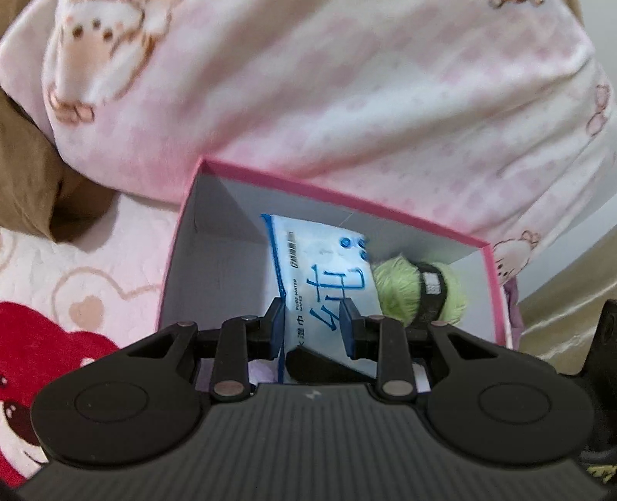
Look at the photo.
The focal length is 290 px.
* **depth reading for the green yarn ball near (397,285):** 23.2 cm
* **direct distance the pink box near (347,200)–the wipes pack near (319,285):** 7.0 cm
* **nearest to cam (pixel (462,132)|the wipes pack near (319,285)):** the wipes pack near (319,285)
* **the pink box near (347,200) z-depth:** 20.4 cm
